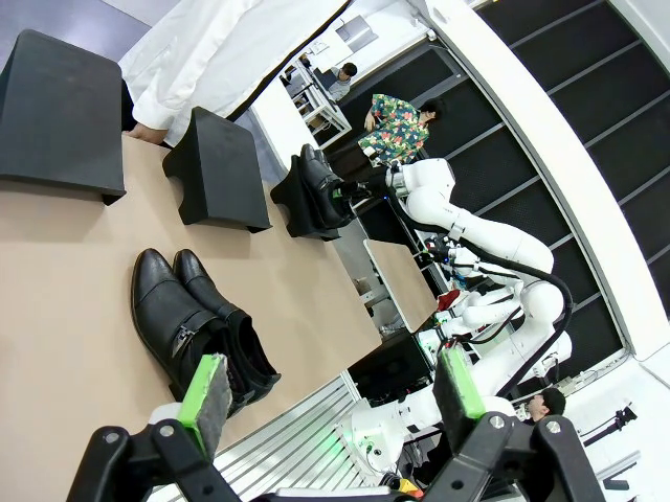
Q1. What's the distance from my viewpoint to the spot at pixel (649, 302)?
A1. 312.5 cm

Q2. The spot at pixel (205, 81) vs the spot at pixel (51, 352): is the first one farther from the camera? True or false?
A2. true

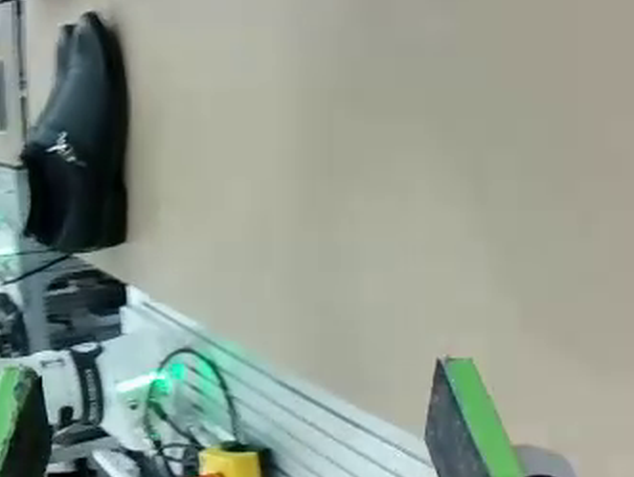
Q3. What's the distance from my viewpoint to the spot at pixel (154, 230)?
A3. 70.3 cm

Q4. The spot at pixel (205, 232) vs the spot at pixel (449, 194): is the first one farther from the camera? True or false?
A4. true

